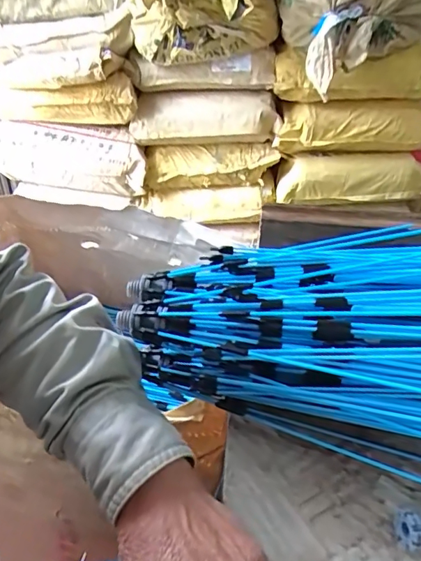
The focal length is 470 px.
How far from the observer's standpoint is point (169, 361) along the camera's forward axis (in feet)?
1.15

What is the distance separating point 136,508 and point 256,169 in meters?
1.16

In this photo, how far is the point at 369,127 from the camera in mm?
1209

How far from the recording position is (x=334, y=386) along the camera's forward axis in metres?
0.32

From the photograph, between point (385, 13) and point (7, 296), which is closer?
point (7, 296)

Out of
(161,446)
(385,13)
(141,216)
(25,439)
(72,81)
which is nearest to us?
(161,446)

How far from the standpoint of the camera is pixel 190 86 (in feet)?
3.94

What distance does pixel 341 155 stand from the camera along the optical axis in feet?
4.23

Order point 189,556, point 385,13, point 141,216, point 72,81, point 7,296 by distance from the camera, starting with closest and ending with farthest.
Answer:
point 189,556, point 7,296, point 141,216, point 385,13, point 72,81

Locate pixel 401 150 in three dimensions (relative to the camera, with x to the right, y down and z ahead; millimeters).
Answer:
(515, -352, 1266)

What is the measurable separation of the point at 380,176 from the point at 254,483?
1105mm

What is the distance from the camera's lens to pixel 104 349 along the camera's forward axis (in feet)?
1.02

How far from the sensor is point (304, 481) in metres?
0.32

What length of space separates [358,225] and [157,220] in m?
0.35

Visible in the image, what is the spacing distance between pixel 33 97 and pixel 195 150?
45.5 cm

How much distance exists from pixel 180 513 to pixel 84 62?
112.7 cm

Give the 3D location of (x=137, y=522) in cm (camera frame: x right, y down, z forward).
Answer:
(-4.0, 13.3, 26.5)

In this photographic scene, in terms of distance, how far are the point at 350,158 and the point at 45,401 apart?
1161 mm

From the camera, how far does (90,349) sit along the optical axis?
31.7 cm

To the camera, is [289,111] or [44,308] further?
[289,111]

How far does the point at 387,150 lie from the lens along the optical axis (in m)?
1.27

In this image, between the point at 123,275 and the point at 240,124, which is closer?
the point at 123,275

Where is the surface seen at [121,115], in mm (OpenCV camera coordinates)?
(-234, -434, 1215)
